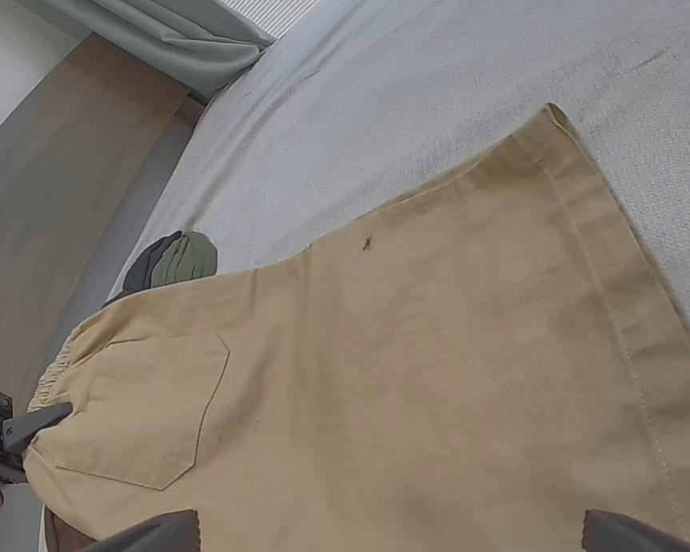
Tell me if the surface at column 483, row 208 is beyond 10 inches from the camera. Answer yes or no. no
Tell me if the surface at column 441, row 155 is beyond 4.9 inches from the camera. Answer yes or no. yes
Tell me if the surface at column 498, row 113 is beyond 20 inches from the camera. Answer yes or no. no
